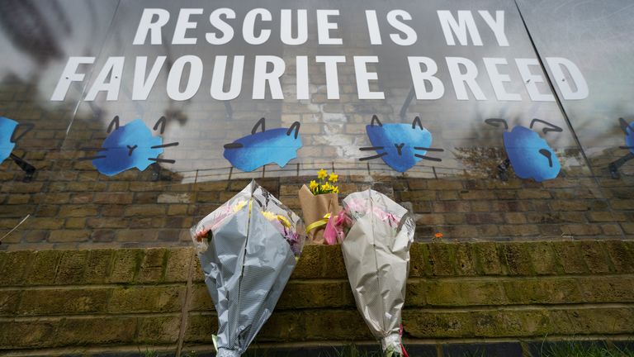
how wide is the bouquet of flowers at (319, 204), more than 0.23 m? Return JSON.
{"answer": false}
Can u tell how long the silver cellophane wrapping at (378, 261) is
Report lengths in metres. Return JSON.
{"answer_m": 0.46}
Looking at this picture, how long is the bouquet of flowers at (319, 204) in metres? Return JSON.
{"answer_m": 0.26}
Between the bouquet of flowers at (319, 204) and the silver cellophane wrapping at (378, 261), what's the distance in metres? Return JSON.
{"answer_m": 0.39}
